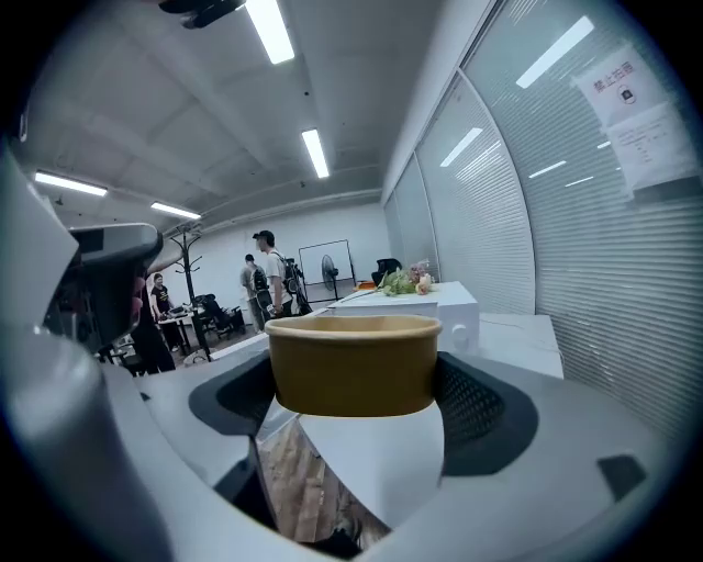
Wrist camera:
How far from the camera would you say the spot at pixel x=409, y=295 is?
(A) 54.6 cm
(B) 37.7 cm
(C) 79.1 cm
A
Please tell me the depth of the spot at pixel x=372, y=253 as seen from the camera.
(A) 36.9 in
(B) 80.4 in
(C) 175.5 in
C
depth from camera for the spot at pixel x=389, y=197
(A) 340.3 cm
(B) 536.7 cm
A
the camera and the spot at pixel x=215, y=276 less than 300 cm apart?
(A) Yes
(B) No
B
